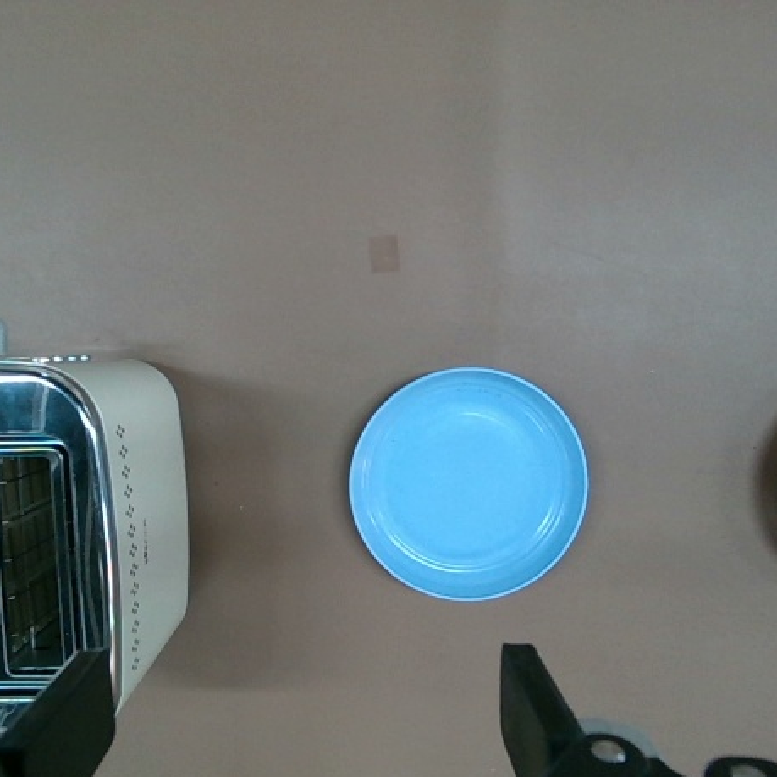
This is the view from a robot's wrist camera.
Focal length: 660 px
Prompt: A crop window starts centred on the image; to move it farther from the toaster, should it slide left or right?
Response: right

Prompt: If this photo were printed across a two-page spread, which page would the toaster be on, left or right?
Response: left

